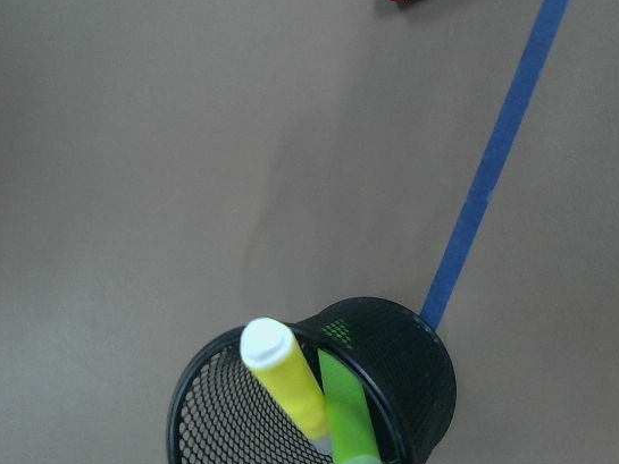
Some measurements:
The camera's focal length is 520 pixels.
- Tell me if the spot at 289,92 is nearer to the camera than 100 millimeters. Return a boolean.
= false
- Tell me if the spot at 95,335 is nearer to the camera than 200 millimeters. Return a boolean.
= false
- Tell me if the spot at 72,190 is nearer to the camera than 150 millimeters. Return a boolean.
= false
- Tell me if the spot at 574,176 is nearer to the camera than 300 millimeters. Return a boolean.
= true
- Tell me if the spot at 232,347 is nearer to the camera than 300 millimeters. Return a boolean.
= true
